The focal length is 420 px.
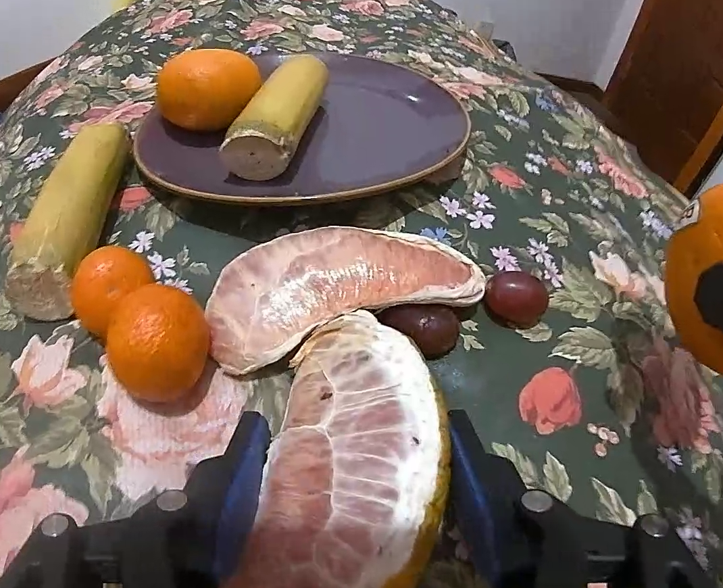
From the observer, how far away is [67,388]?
116 millimetres

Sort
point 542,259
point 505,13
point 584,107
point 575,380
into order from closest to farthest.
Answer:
1. point 575,380
2. point 542,259
3. point 584,107
4. point 505,13

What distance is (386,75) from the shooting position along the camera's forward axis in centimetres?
26.9

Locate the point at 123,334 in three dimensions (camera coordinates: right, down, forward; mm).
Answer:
(-69, 11, 107)

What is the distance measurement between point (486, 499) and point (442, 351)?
0.070 metres

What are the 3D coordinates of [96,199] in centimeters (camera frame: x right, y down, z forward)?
(-11.6, -4.4, 15.3)

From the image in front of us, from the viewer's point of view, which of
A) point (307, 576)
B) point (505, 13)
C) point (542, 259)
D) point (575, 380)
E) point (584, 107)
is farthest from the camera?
point (505, 13)

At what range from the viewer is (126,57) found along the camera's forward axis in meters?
0.293

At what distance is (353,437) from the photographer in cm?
10.0

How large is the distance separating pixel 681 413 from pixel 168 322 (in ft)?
0.663

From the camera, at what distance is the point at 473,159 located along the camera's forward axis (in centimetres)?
22.7

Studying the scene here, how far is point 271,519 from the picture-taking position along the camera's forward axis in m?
0.089

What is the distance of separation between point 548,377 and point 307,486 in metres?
0.097

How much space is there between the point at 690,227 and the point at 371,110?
20.0cm

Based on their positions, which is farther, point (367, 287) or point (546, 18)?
point (546, 18)

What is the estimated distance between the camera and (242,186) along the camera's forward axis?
0.614ft

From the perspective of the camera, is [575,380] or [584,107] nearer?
[575,380]

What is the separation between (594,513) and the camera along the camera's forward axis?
107 millimetres

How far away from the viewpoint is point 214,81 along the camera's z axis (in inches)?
7.73

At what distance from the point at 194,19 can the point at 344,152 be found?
34.8cm

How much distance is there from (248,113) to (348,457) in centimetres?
16.0

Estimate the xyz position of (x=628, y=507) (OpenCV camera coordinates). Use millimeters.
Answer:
(93, 72, 108)

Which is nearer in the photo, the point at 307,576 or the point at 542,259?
the point at 307,576
